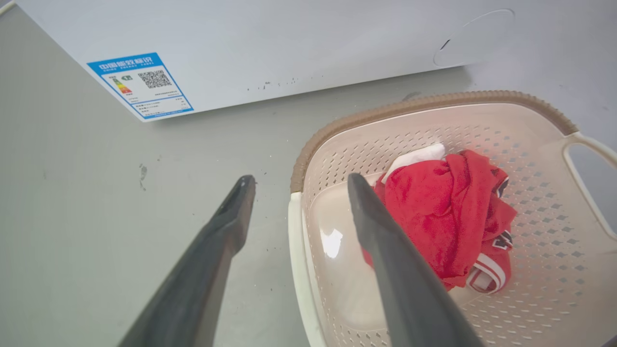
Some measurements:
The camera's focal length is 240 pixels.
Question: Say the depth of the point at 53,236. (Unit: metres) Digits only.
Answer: 0.321

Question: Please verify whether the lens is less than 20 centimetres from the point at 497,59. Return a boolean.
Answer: False

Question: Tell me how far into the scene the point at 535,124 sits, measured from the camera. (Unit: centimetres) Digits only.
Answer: 26.2

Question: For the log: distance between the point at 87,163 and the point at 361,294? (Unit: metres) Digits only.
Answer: 0.454

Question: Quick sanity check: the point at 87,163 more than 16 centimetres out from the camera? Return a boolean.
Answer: True

